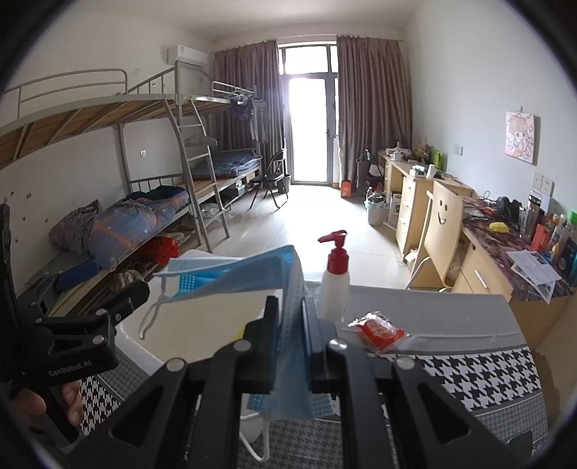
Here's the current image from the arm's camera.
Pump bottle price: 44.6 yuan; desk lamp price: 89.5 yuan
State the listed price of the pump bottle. 44.6 yuan
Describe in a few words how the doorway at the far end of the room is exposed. Very bright and overexposed
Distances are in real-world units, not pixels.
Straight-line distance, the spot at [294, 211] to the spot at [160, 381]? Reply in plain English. About 9 feet, straight-line.
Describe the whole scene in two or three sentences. This is a narrow room with metal-framed bunk beds along the left wall and cluttered wooden desks along the right. A glass door with dark curtains stands at the far end. In the foreground, a black gripper is near a light blue face mask, with a white pump bottle and a small red packet on the surface beyond it.
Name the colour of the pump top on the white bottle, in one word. Red
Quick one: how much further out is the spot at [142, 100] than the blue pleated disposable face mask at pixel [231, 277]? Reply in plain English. Roughly 3 feet farther from the camera.
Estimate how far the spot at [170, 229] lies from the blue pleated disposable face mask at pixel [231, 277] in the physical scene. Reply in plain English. Roughly 8 feet.
